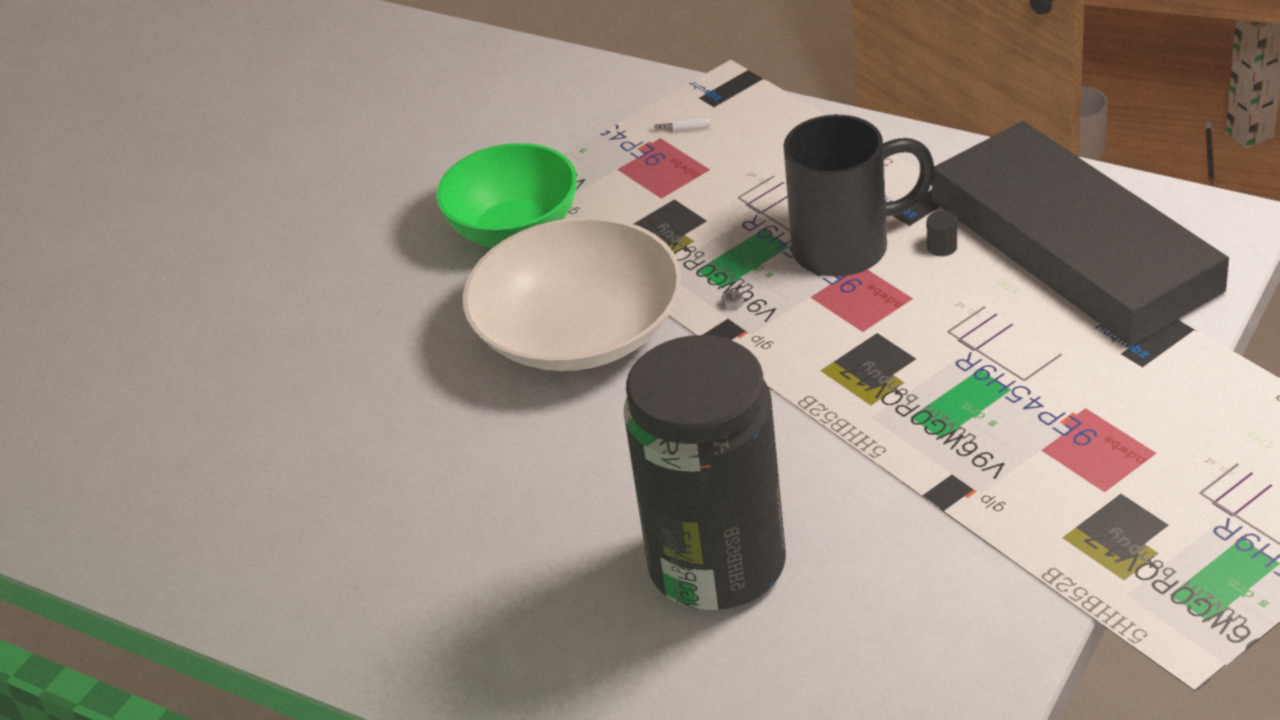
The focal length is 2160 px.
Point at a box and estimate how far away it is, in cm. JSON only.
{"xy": [1080, 232], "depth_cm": 141.2}
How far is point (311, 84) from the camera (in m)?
1.698
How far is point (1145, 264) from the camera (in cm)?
138.1
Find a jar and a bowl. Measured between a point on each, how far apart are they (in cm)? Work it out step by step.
Jar: pixel (705, 471), depth ≈ 116.3 cm
Bowl: pixel (506, 191), depth ≈ 155.0 cm
Difference in the image plane ≈ 22.4 cm
Depth difference = 155.0 - 116.3 = 38.7 cm
Distance = √(difference in the image plane² + depth difference²) = √(22.4² + 38.7²) = 44.7 cm
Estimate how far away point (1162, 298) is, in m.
1.361
